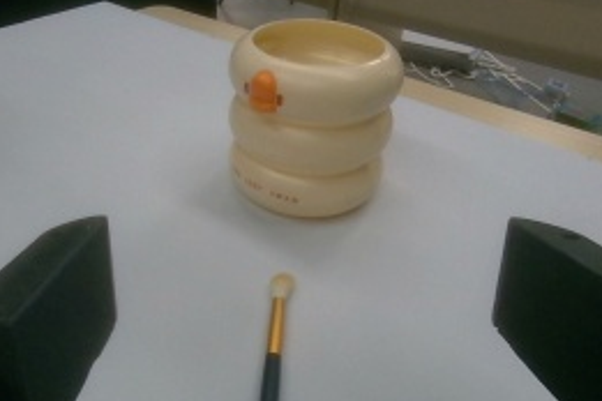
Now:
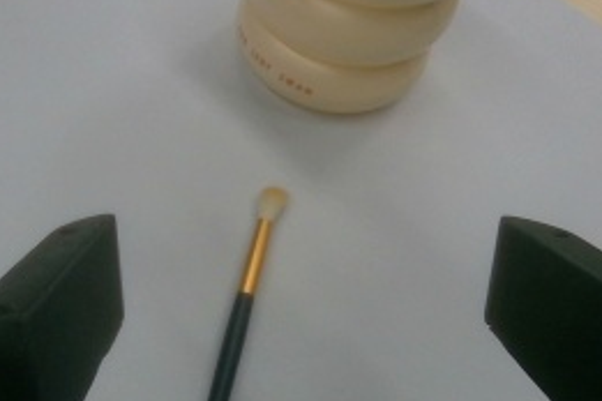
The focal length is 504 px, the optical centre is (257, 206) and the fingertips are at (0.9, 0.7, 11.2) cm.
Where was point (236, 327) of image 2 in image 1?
[270, 380]
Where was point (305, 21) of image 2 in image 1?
[283, 147]
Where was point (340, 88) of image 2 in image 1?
[319, 194]
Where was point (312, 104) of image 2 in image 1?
[300, 213]
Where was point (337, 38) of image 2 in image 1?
[310, 154]
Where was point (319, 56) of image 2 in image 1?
[298, 172]
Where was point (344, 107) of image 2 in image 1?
[326, 209]
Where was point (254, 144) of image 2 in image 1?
[258, 247]
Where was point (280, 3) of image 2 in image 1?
[262, 138]
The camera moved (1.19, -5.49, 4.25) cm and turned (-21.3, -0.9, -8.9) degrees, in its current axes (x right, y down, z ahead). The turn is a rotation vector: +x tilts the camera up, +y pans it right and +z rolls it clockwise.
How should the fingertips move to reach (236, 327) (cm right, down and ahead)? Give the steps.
Same point in image 1: (270, 380)
Lens distortion: small
Corrected for the turn = (270, 380) rotated by (21.3, 0.9, 8.9) degrees = (266, 187)
Shift in y = 187 - 327 = -140 px
Pixels from centre = 187 - 206 = -19 px
Depth = (focal length * move down - pixels from centre * move ahead) / shift = (504 * (-5.49) - (-19) * 4.25) / (-140) = (-2766.96 - (-80.75)) / (-140) = -2686.21 / (-140) = 19.2 cm
Right of the camera = (x - centre x) * depth / focal length = (236 - 257) * 19.2 / 504 = -0.8 cm
Down from the camera = (y - centre y) * depth / focal length = (327 - 206) * 19.2 / 504 = 4.6 cm
From the fingertips = (right, down, depth) - fingertips = (-0.8, 4.6, 19.2) - (0.9, 0.7, 11.2) = (-1.7, 3.9, 8.0) cm
Between the fingers? no
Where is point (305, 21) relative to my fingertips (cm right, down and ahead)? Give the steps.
Same point in image 1: (283, 147)
Lens distortion: small
Corrected for the turn = (283, 147) rotated by (21.3, 0.9, 8.9) degrees = (320, -55)
Shift in y = -55 - 21 = -76 px
Pixels from centre = -55 - 206 = -261 px
Depth = (focal length * move down - pixels from centre * move ahead) / shift = (504 * (-5.49) - (-261) * 4.25) / (-76) = (-2766.96 - (-1109.25)) / (-76) = -1657.71 / (-76) = 21.8 cm
Right of the camera = (x - centre x) * depth / focal length = (305 - 257) * 21.8 / 504 = 2.1 cm
Down from the camera = (y - centre y) * depth / focal length = (21 - 206) * 21.8 / 504 = -8.0 cm
From the fingertips = (right, down, depth) - fingertips = (2.1, -8.0, 21.8) - (0.9, 0.7, 11.2) = (1.2, -8.7, 10.6) cm
Between the fingers? no
